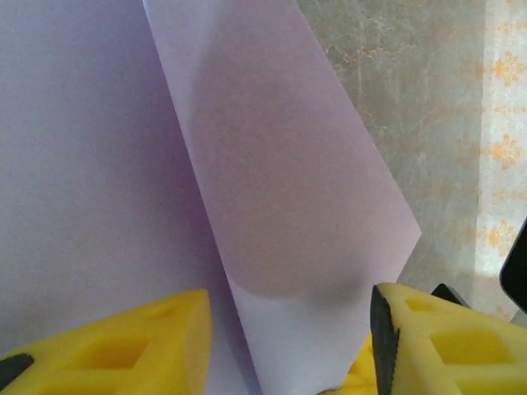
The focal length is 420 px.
Prompt: Are the gripper fingertips closer than 0.9 cm to the thin pale lilac paper sheet at <313, 224>?
Response: Nope

